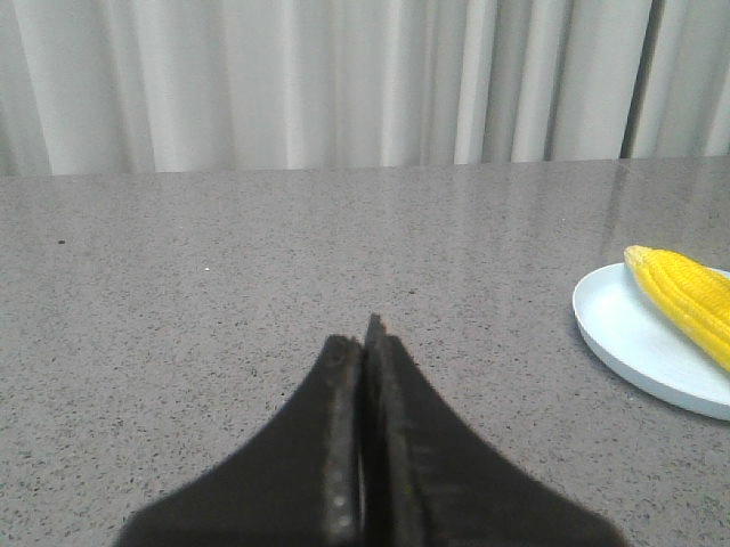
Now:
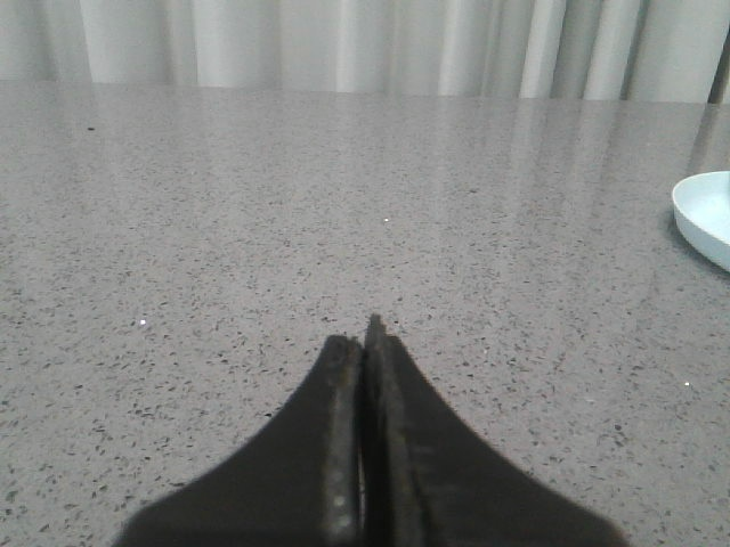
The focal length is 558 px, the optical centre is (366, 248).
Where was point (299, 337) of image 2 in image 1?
hidden
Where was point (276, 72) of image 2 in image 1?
[230, 154]
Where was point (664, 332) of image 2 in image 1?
[559, 444]
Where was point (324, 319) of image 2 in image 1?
hidden
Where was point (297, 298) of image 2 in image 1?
hidden
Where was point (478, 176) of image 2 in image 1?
[416, 274]
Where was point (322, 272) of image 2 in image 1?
hidden
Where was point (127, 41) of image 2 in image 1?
[84, 136]
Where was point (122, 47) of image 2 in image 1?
[80, 141]
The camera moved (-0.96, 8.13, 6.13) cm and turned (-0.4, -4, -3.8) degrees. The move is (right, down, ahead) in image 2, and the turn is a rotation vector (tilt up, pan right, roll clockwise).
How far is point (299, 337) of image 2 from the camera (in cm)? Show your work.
Match in image 1: hidden, so can't triangulate
Depth by eye ~ 24.5 cm
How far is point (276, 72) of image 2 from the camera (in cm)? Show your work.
Match in image 1: (230, 154)
Lens distortion: small
Without the rotation = (230, 154) rotated by (0.4, 4, 3.8) degrees = (277, 144)
Disparity in y = 144 - 72 = 72 px
Pixels from centre = 144 - 248 = -104 px
Depth = (focal length * move down - pixels from centre * move ahead) / disparity = (558 * 8.13 - (-104) * 6.13) / 72 = (4536.54 - (-637.52)) / 72 = 5174.06 / 72 = 71.9 cm
